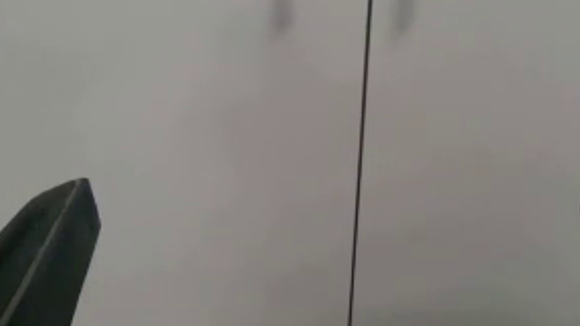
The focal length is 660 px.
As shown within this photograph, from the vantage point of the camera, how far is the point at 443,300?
614 mm

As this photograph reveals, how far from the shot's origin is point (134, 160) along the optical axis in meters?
0.528

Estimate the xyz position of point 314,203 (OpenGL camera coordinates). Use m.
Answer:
(0.019, -0.034, -0.547)

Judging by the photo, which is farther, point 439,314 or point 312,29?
point 439,314

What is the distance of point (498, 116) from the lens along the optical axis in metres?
0.485

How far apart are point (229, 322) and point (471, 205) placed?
26.9 cm

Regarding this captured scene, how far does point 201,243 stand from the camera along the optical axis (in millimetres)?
581

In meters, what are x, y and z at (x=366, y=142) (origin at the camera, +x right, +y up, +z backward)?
(0.058, 0.015, -0.507)

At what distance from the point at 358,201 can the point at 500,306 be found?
0.632 ft

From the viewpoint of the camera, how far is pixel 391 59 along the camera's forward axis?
0.462 m

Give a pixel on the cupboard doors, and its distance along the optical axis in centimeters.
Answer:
(156, 158), 52.6 centimeters

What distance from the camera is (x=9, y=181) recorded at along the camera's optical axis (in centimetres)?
54.5

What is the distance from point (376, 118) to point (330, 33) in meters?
0.076

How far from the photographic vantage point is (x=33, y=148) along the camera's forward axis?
523 millimetres

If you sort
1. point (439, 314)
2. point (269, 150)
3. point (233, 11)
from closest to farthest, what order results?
point (233, 11)
point (269, 150)
point (439, 314)

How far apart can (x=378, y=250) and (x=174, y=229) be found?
0.592 ft

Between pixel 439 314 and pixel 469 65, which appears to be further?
pixel 439 314

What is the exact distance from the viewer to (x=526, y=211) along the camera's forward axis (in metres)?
0.539
